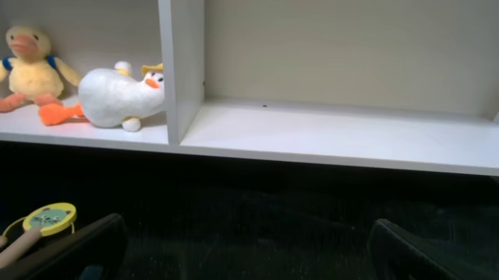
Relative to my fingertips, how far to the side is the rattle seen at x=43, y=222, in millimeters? 231 mm left
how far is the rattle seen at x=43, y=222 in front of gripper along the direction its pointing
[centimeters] Approx. 12.8 cm
